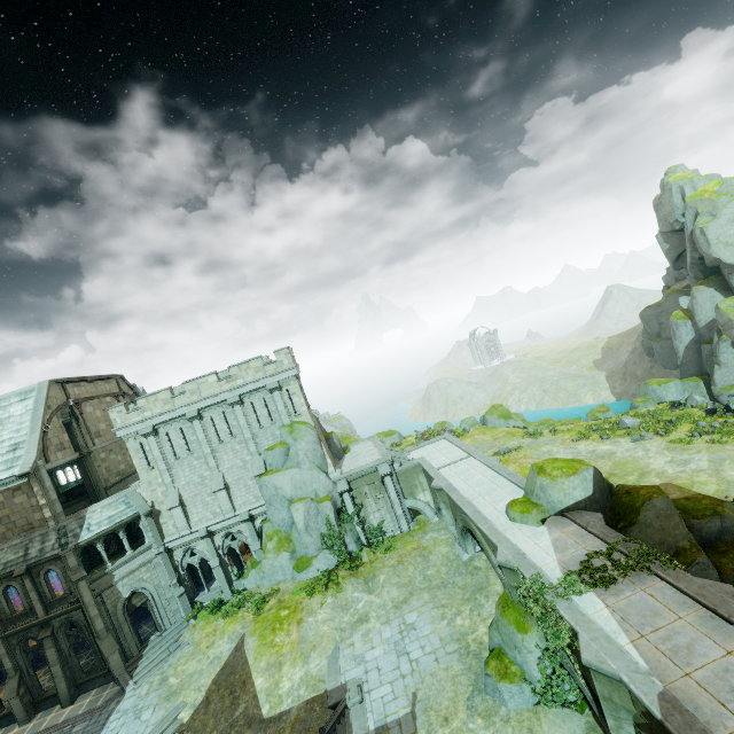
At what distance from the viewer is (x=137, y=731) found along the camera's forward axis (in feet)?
64.2

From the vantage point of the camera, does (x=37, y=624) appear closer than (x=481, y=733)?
No

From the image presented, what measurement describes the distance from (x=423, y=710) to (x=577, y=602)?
28.4 feet

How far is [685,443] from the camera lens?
28.0 meters

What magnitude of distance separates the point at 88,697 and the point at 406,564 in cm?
2146

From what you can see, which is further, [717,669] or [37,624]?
[37,624]

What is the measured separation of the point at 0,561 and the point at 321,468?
21.0 m

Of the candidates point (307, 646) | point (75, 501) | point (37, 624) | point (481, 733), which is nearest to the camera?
point (481, 733)

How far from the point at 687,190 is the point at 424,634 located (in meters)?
48.3

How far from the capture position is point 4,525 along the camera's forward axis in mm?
24047

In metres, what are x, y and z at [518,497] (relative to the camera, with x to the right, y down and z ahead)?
(8.26, 7.07, 19.94)

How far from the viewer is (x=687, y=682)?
30.0ft

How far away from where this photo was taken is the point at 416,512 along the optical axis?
105 ft

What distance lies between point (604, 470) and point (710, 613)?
1942 cm

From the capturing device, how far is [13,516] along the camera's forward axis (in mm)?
24094

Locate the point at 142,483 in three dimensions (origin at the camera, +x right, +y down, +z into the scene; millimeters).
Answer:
(-16849, 8747, 27578)

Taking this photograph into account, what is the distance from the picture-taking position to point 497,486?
21.8 metres

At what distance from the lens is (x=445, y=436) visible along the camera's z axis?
3347cm

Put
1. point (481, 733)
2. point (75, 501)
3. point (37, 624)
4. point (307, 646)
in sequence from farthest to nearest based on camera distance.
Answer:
1. point (75, 501)
2. point (37, 624)
3. point (307, 646)
4. point (481, 733)

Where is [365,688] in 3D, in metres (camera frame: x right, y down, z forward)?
(-0.08, 15.29, 17.44)

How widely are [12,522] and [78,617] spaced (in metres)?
7.61

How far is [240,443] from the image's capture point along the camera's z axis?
2838 centimetres

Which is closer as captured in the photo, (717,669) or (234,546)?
(717,669)
